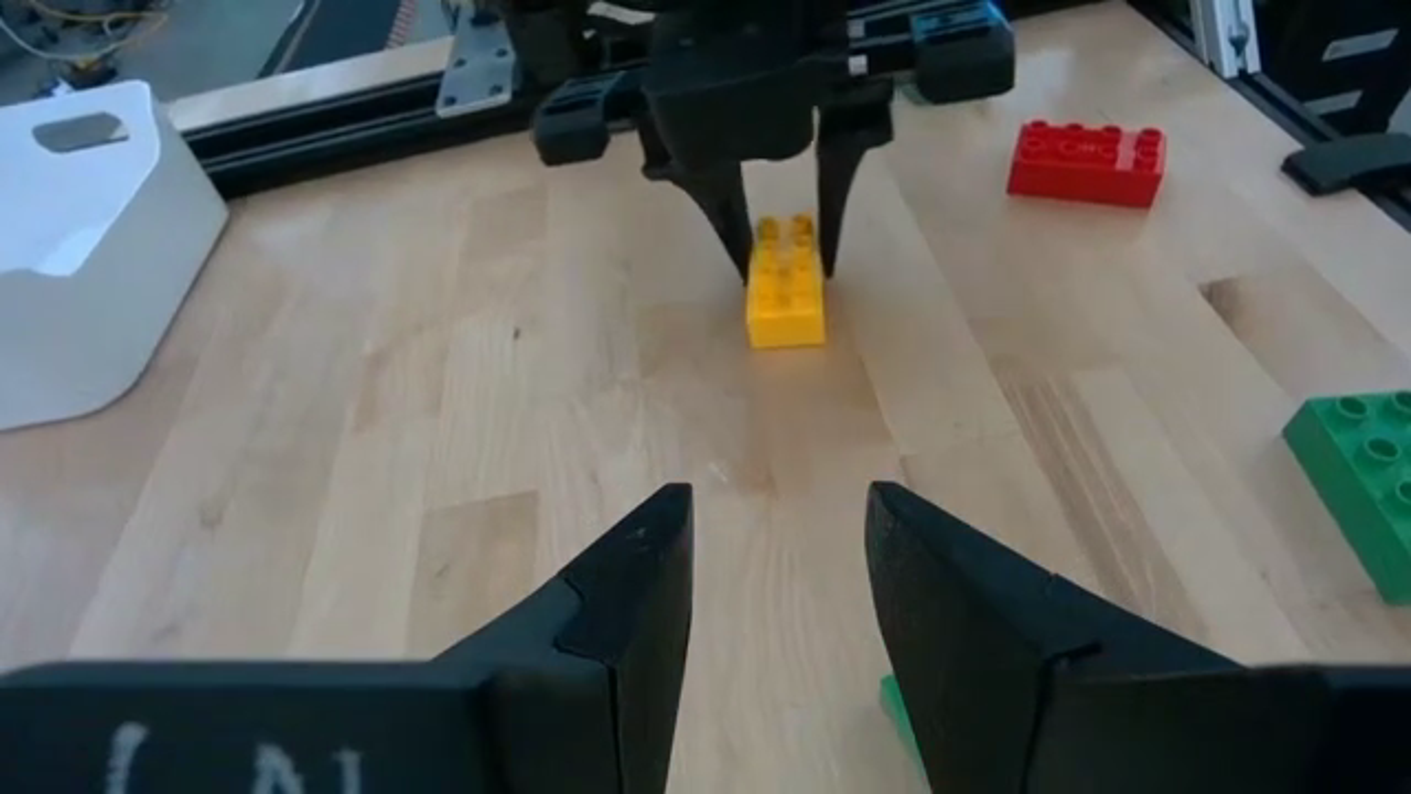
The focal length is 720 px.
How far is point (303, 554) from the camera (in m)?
0.282
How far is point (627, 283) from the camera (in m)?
0.352
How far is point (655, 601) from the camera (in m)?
0.075
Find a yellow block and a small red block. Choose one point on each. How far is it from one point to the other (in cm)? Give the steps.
Yellow block: pixel (785, 267), depth: about 30.6 cm
Small red block: pixel (1081, 164), depth: about 32.7 cm
Difference across the image: about 14.8 cm
Depth difference = 32.7 - 30.6 = 2.1 cm
Total distance = sqrt(difference across the image^2 + depth difference^2) = sqrt(14.8^2 + 2.1^2) = 14.9 cm
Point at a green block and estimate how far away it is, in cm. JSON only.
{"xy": [1350, 431], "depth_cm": 22.4}
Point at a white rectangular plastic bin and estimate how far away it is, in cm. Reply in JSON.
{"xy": [71, 212], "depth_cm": 45.1}
